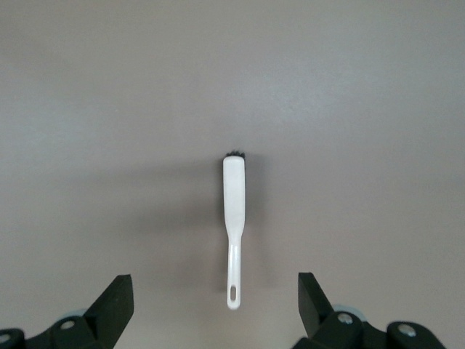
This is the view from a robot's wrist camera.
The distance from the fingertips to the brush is 37.3 centimeters.
